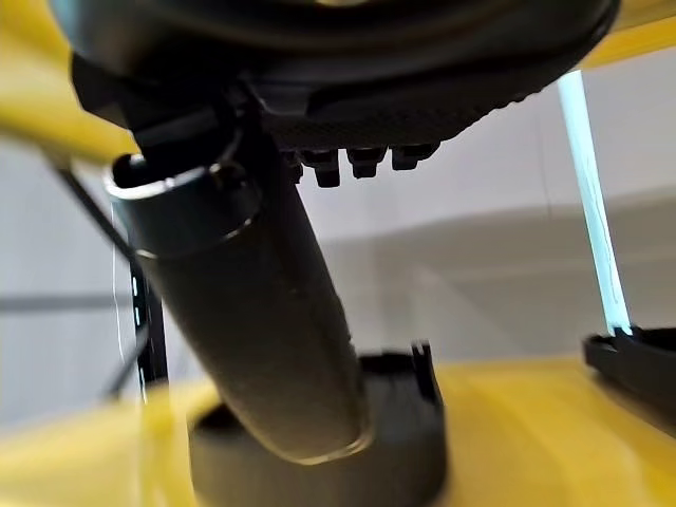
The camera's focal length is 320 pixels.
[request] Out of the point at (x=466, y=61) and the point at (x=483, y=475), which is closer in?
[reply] the point at (x=466, y=61)
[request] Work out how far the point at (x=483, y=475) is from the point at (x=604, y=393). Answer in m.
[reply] 0.135 m
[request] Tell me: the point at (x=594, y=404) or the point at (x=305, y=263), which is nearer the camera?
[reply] the point at (x=305, y=263)
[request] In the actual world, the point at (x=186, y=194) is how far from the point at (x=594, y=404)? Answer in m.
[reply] 0.262 m
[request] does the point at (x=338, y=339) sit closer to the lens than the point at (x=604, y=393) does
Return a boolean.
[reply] true
